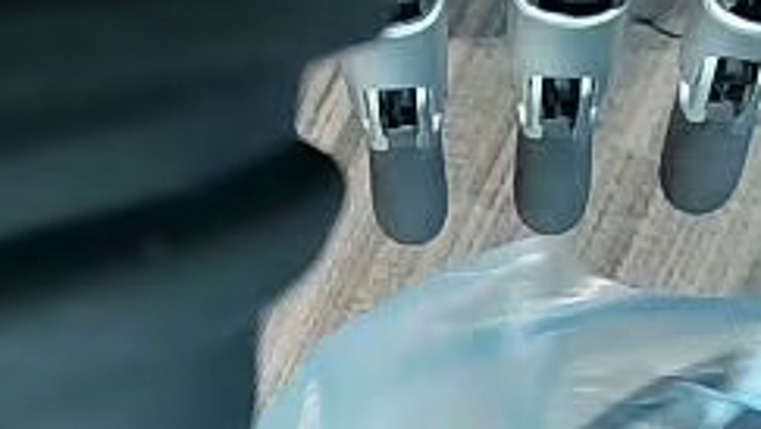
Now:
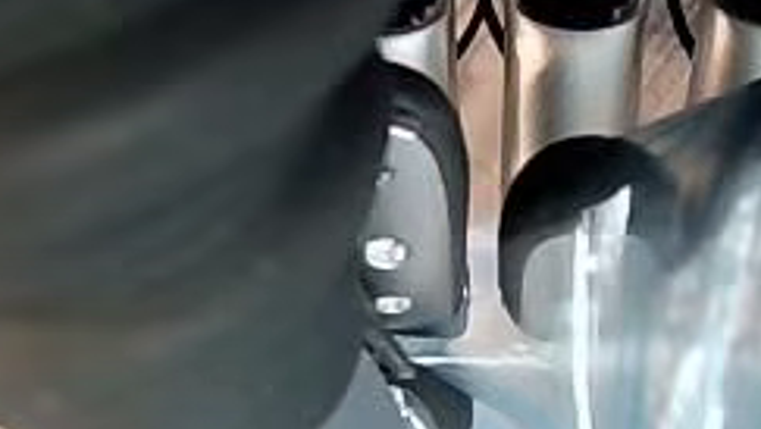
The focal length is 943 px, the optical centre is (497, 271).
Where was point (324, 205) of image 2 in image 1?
on the gripper
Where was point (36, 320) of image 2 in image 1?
on the gripper
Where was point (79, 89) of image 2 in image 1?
on the gripper
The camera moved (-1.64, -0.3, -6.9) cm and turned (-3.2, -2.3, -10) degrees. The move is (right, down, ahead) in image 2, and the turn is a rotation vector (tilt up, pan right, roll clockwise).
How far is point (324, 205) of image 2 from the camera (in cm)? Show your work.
In image 1: it moves with the camera, so can't triangulate
Depth ≈ 6.6 cm
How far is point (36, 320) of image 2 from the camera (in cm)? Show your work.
In image 1: it moves with the camera, so can't triangulate
Depth ≈ 5.7 cm
